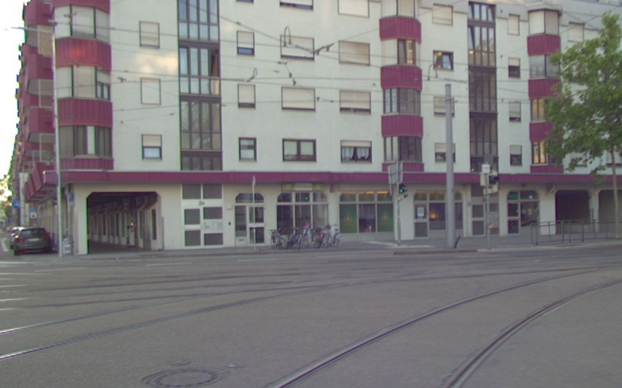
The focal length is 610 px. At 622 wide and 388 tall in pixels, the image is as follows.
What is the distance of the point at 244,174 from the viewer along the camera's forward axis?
31296mm

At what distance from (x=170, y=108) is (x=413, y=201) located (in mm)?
14714

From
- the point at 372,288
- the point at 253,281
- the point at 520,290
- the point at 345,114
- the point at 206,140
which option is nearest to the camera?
the point at 520,290

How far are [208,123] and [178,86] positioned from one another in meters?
3.75

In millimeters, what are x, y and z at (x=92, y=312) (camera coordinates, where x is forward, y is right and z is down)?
(10269, -3598, 1901)

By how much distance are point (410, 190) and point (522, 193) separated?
1083 centimetres

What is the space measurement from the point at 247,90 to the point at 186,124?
12.3ft

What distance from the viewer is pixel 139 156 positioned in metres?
30.9

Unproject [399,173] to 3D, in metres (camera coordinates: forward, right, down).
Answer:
(31.51, 4.61, -1.04)

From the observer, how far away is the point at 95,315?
32.8 ft

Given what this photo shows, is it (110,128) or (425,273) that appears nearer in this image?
(425,273)

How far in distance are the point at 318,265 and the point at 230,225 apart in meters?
15.3

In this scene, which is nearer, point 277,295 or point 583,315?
point 583,315

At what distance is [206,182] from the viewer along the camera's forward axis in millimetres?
31952

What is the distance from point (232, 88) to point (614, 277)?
23884mm

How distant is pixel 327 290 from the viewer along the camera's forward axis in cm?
1211

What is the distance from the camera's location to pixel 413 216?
35.8m

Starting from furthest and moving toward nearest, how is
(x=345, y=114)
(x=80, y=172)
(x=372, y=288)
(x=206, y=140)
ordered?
(x=345, y=114), (x=206, y=140), (x=80, y=172), (x=372, y=288)

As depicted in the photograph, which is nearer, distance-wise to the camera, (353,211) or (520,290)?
(520,290)

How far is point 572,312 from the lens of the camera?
8.29 meters

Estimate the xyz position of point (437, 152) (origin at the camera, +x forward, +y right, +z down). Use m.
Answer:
(36.73, 7.68, -2.45)

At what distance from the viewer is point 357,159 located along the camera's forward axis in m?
34.9

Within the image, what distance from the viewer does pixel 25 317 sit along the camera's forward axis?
9.78 m
